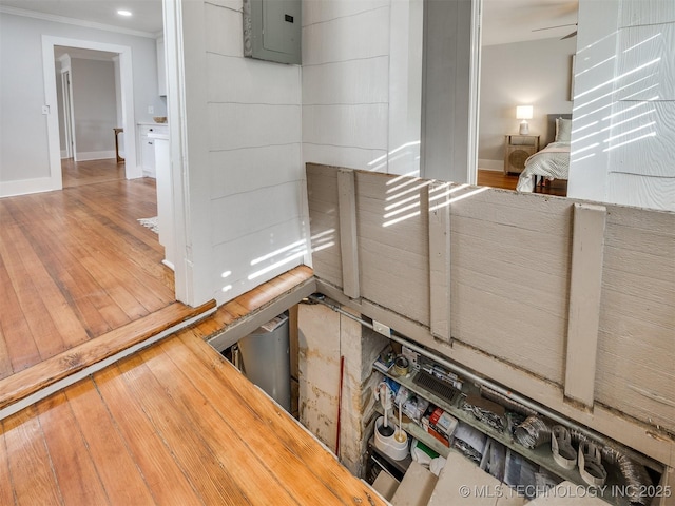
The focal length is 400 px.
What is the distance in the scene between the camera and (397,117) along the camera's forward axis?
2.04 m

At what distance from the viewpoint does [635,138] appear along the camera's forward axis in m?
1.43

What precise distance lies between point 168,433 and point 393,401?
1.81 metres

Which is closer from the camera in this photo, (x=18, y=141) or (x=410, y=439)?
(x=410, y=439)

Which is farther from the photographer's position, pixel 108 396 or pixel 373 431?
pixel 373 431

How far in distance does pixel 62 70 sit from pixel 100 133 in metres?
1.47

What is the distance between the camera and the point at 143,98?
606 centimetres

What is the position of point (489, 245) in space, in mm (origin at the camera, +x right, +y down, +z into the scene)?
(622, -32, 1641)

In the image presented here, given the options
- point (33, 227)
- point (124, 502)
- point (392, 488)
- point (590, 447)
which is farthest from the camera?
point (33, 227)

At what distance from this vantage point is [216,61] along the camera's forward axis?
1.92 metres

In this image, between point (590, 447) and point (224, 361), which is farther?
point (590, 447)

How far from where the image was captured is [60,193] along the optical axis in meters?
4.86

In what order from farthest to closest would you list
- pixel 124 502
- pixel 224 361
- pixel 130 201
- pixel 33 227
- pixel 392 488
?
pixel 130 201 > pixel 33 227 > pixel 392 488 > pixel 224 361 > pixel 124 502

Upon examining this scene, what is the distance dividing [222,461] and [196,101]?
1493 mm

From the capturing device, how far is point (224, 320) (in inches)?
80.5

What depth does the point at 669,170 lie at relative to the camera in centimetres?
140

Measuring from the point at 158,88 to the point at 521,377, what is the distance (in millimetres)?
6453

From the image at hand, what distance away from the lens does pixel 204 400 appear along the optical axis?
5.01 ft

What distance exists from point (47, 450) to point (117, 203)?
3.56 m

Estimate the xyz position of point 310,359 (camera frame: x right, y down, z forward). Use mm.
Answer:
(-199, 792, 2975)

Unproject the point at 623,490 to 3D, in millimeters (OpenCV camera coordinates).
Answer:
(1318, 1095, 1852)

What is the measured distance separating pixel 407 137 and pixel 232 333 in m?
1.34

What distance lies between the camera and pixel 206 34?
1.85 meters
